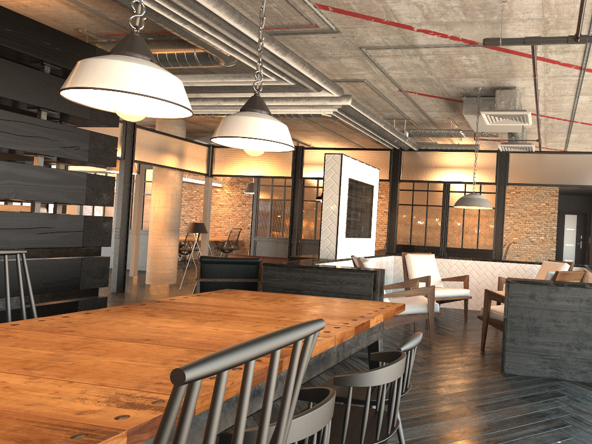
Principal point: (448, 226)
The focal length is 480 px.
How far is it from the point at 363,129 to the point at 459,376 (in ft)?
14.9

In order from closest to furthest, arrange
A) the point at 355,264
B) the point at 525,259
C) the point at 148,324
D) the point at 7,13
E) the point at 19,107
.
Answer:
the point at 148,324 < the point at 7,13 < the point at 19,107 < the point at 355,264 < the point at 525,259

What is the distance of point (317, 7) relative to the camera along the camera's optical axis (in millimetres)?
4144

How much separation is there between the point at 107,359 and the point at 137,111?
0.76 metres

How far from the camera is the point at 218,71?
6058 mm

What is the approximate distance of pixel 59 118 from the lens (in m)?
4.45

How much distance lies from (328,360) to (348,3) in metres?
3.27

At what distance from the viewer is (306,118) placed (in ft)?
27.5

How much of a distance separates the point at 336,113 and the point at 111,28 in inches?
99.8

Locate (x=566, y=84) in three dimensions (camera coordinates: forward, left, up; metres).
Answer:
(5.88, -1.44, 1.74)

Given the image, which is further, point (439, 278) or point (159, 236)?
point (159, 236)

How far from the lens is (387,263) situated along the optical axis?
25.3ft

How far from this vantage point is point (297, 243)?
30.3 feet

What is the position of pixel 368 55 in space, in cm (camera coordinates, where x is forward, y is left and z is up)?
(522, 87, 186)

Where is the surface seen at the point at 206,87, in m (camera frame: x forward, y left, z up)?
(5.56, 2.81, 1.61)

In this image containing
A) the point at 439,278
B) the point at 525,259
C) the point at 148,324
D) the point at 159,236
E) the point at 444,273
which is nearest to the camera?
the point at 148,324

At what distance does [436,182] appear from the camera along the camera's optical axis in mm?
8694

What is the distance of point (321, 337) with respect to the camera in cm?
178

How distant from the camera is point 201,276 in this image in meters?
5.78

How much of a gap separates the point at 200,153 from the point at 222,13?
672 centimetres

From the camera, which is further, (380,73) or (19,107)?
(380,73)

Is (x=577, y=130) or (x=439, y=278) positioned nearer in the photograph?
(x=439, y=278)

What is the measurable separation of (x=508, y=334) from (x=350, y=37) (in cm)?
325
